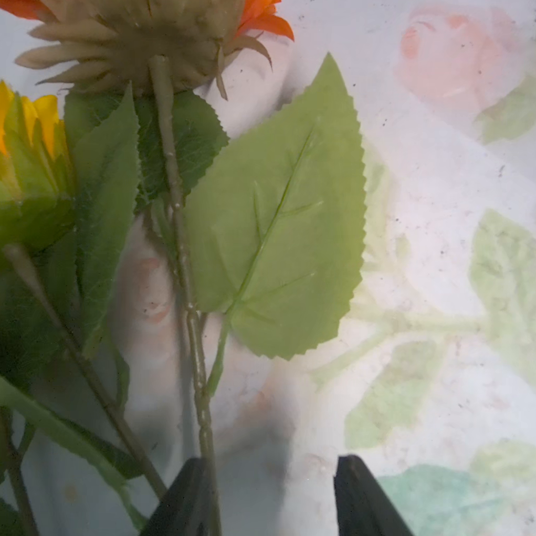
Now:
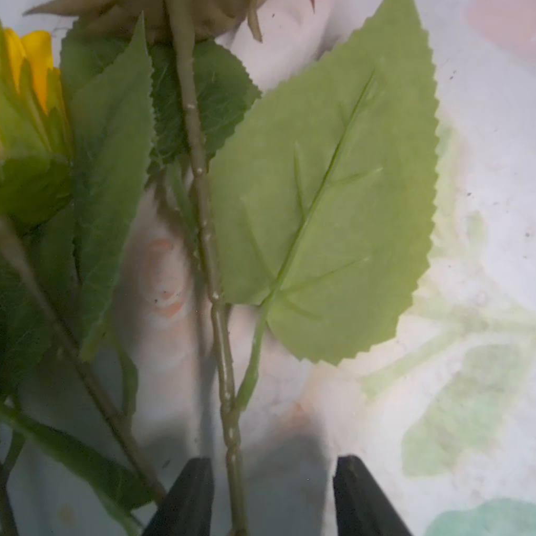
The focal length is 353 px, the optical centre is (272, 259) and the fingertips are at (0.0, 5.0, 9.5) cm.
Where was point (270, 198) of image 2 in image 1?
[234, 227]
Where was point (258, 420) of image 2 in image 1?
[229, 408]
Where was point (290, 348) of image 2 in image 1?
[250, 347]
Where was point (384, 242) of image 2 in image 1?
[326, 260]
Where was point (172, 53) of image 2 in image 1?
[155, 110]
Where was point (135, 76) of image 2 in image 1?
[124, 131]
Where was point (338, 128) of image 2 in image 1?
[287, 170]
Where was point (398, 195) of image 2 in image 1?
[336, 223]
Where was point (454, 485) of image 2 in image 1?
[385, 455]
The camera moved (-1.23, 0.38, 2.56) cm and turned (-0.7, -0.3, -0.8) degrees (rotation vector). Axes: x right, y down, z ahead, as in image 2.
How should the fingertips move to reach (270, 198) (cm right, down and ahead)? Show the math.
Same point in image 1: (234, 227)
Lens distortion: small
With the camera's turn undone = (234, 227) rotated by (0.7, 0.3, 0.8) degrees = (236, 222)
Parallax in x = 236 − 270 = -34 px
Pixels from centre = 236 − 272 = -36 px
Depth = (focal length × move right − pixels from centre × move ahead) ÷ parallax = (353 × (-1.23) − (-36) × 2.56) ÷ (-34) = (-434.19 − (-92.16)) ÷ (-34) = -342.03 ÷ (-34) = 10.1 cm
Right of the camera ≈ -0.1 cm
Down from the camera ≈ -1.6 cm
Offset = (right, down, depth) − fingertips = (-0.1, -1.6, 10.1) − (0.0, 5.0, 9.5) = (-0.1, -6.6, 0.6) cm
Would the fingertips close on that exact spot? no
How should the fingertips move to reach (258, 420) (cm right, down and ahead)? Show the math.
Same point in image 1: (229, 408)
Lens distortion: small
With the camera's turn undone = (229, 408) rotated by (0.7, 0.3, 0.8) degrees = (229, 402)
Parallax in x = 229 − 258 = -29 px
Pixels from centre = 229 − 272 = -43 px
Depth = (focal length × move right − pixels from centre × move ahead) ÷ parallax = (353 × (-1.23) − (-43) × 2.56) ÷ (-29) = (-434.19 − (-110.08)) ÷ (-29) = -324.11 ÷ (-29) = 11.2 cm
Right of the camera ≈ -0.5 cm
Down from the camera ≈ 4.8 cm
Offset = (right, down, depth) − fingertips = (-0.5, 4.8, 11.2) − (0.0, 5.0, 9.5) = (-0.5, -0.2, 1.7) cm
Would the fingertips close on that exact spot? no
